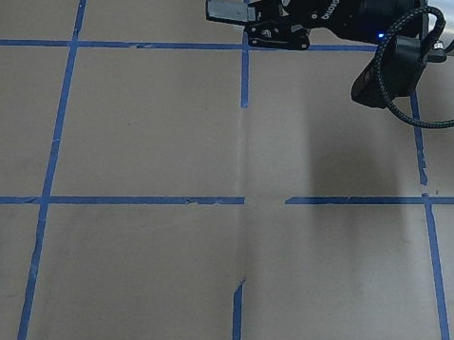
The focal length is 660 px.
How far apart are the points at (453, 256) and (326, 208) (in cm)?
17.0
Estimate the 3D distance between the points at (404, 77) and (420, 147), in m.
0.379
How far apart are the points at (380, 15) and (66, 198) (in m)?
0.497
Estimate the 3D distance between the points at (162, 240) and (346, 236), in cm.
23.0
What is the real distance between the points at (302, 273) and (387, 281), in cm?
10.5
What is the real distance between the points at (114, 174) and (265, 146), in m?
0.201
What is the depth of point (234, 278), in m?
0.802
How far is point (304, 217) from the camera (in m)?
0.844
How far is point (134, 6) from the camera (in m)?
0.997
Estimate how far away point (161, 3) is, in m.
0.999
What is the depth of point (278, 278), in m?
0.804
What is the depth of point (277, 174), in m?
0.870
